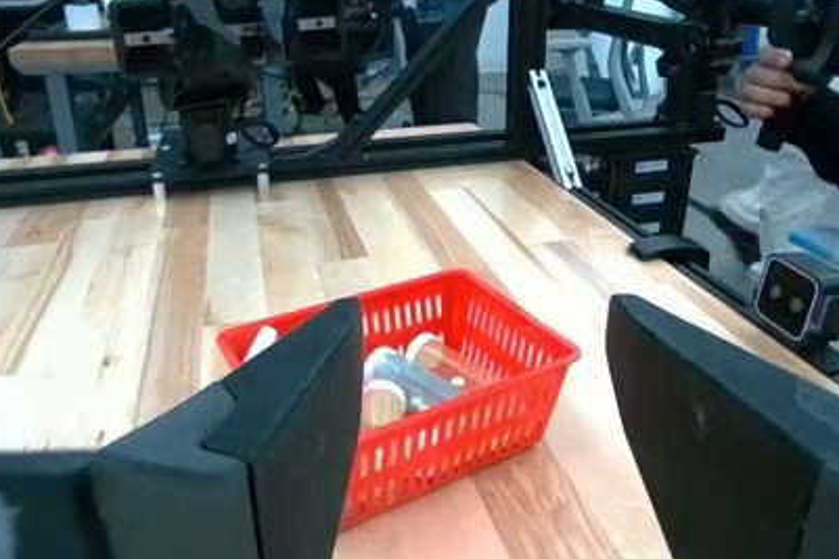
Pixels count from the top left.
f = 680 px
To be in line with the basket at (450, 440), the fingertips should slide 0.001 meters to the left.
Lining the jaws up with the bottle at (432, 352) requires a translation of 0.010 meters to the left and 0.158 meters down.
From the hand camera's perspective, the basket at (450, 440) is offset from the gripper centerline by 0.149 meters down.
Along the gripper's pointing direction, the basket at (450, 440) lies ahead of the fingertips by 0.159 meters.
Counting only the direction the gripper points, the bottle at (432, 352) is ahead of the jaw tips by 0.248 meters.
